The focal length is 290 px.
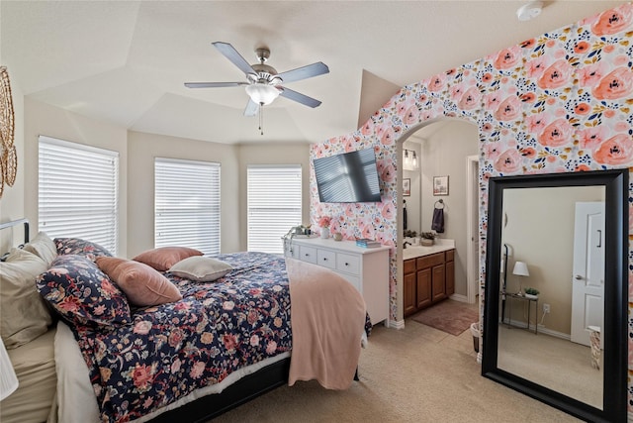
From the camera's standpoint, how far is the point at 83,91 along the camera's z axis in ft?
9.46

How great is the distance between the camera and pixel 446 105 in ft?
9.27

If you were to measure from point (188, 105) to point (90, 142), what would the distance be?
3.87 ft

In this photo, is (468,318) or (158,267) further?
(468,318)

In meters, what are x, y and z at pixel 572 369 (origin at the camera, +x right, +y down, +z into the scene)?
(1.83, 1.13, 2.06)

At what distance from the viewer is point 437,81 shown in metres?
2.90

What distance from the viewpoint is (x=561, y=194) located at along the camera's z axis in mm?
2152

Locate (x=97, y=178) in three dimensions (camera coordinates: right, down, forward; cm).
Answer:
(-260, -39, 341)

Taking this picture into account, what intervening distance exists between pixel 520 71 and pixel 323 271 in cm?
230

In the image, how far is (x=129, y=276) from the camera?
1.60m

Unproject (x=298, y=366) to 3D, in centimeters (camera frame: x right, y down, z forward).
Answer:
(-13, 107, 200)

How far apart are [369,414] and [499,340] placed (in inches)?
50.2

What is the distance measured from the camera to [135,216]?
12.8 feet

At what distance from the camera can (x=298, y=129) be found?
436 centimetres

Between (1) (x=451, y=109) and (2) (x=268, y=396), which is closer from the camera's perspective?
(2) (x=268, y=396)

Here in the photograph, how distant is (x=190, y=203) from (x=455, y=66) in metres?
3.90

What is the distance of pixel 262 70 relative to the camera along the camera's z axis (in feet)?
7.25

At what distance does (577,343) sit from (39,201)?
4.68m

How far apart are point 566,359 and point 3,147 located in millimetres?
4161

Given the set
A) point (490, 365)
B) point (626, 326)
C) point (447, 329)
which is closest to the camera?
point (626, 326)

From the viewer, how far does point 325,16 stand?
210 cm

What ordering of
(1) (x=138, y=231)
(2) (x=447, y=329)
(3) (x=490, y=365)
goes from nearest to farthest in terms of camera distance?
1. (3) (x=490, y=365)
2. (2) (x=447, y=329)
3. (1) (x=138, y=231)

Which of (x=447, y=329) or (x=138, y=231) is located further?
(x=138, y=231)
